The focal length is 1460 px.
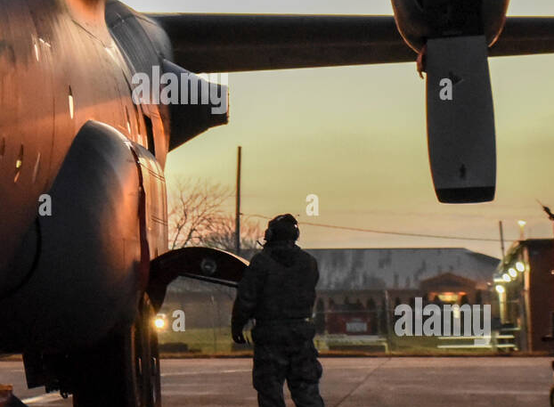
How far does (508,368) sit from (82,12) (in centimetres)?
2163

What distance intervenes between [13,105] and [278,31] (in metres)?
7.70

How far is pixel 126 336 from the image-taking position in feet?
41.3

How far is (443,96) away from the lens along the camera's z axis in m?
11.5

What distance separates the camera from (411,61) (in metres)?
19.1

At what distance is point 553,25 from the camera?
17.1 meters

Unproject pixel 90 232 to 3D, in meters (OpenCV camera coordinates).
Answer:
(-1.44, 0.23, 11.21)

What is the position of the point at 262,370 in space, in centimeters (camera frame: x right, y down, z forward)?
(-12, 128, 1128)

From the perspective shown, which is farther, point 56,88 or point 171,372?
point 171,372

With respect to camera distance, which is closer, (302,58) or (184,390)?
(302,58)

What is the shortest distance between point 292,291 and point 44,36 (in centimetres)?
271

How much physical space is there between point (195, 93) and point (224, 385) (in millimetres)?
8788

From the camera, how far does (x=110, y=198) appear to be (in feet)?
38.0

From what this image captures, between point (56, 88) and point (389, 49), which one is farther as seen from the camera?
point (389, 49)

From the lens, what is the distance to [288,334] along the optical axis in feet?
36.8

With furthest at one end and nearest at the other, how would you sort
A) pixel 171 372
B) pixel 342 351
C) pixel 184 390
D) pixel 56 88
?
pixel 342 351 → pixel 171 372 → pixel 184 390 → pixel 56 88

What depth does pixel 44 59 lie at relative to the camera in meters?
10.8

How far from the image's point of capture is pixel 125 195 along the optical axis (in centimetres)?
1188

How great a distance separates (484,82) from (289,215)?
1849 millimetres

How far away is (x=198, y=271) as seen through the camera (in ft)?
42.5

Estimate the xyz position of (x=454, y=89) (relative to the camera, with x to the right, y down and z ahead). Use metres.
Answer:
(1.38, -0.89, 11.48)

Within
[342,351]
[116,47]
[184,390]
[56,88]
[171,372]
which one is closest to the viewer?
[56,88]

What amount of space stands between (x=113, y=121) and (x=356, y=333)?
51541mm
